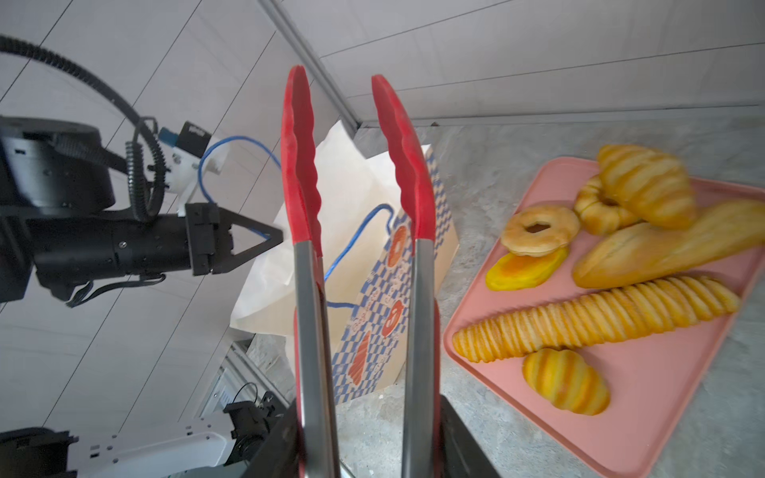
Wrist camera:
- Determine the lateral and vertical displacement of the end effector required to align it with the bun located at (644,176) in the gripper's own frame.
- 13 in to the right, then 1 in up
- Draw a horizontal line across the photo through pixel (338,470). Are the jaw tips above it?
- yes
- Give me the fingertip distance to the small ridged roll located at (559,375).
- about 14 in
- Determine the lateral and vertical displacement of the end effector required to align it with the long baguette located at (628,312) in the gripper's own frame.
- 13 in to the right, then 5 in down
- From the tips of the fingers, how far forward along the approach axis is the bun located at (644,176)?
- about 11 in
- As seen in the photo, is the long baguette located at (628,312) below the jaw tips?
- no
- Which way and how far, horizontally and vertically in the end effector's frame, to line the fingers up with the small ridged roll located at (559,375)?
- 9 in to the right, then 7 in down
